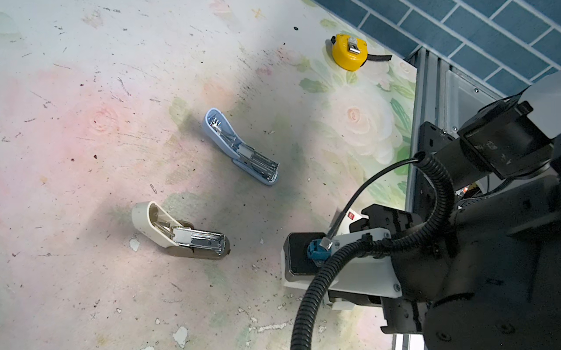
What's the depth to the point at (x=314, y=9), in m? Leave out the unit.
0.601
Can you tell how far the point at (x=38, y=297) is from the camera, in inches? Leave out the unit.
8.3
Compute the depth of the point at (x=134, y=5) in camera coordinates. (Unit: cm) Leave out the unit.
41.7
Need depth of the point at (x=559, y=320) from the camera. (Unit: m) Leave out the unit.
0.126
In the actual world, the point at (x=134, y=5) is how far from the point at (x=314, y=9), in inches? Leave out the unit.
12.8
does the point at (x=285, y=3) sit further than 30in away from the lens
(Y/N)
N
